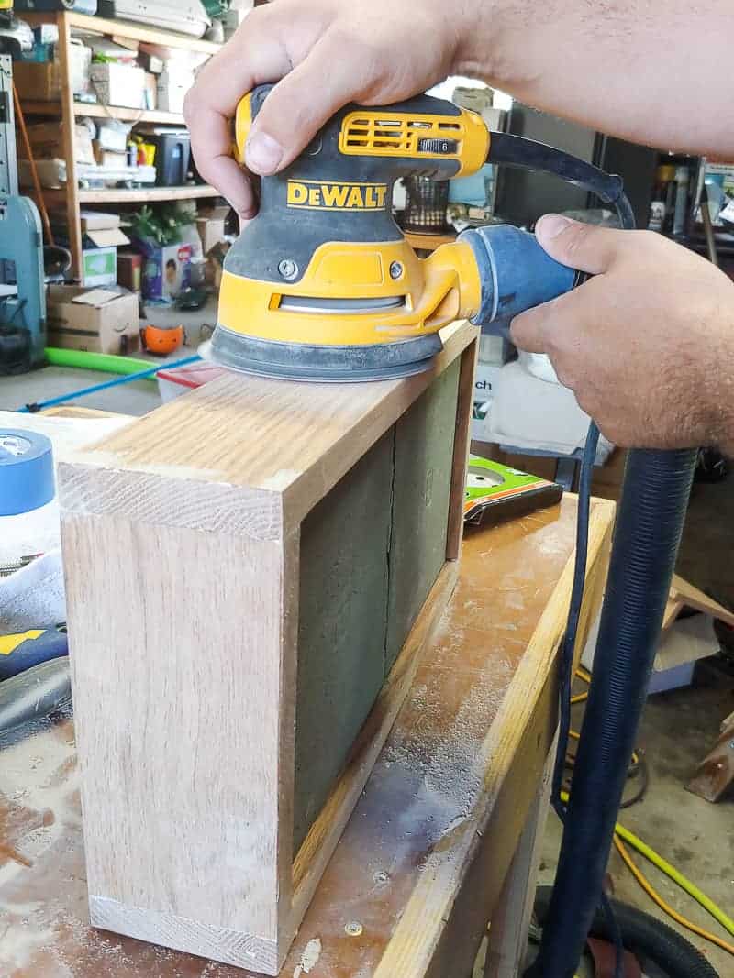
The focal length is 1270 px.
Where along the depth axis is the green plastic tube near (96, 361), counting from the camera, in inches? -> About 121.4 inches.
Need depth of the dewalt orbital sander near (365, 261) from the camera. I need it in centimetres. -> About 77.7 centimetres.
